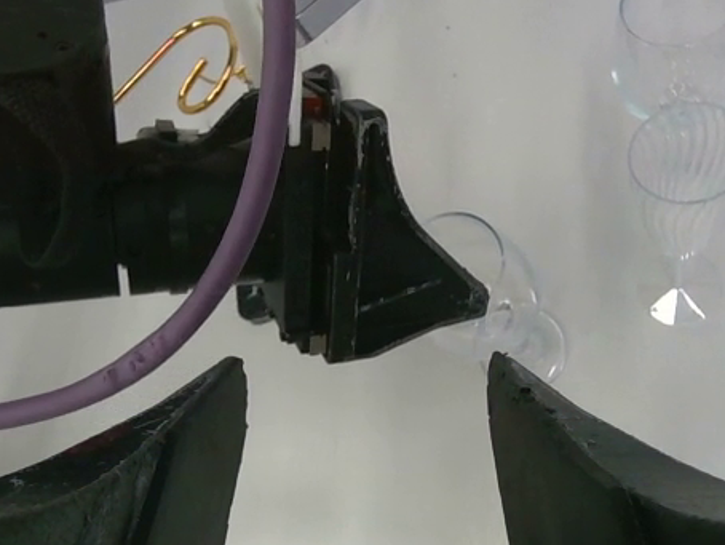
Given point (x=676, y=162) and point (x=562, y=336), return the one closer to the camera.
=> point (x=676, y=162)
Is point (x=657, y=496) at less than 40 mm from the camera? Reply YES or NO.
=> NO.
Can you tell how far point (x=689, y=123) is from the camera in mm? A rough figure will do. Leave out the unit.
=> 296
Is it the case that point (x=21, y=232) lies farther from the camera than point (x=3, y=392)? Reply YES or NO.
=> NO.
Distance between point (x=21, y=232) and point (x=657, y=496) please
I need it in mm. A rough figure will do. Leave out the unit.
=> 192
Give me the depth of point (x=452, y=427). I need it in mm. A rough figure will do. Leave out the unit.
=> 501
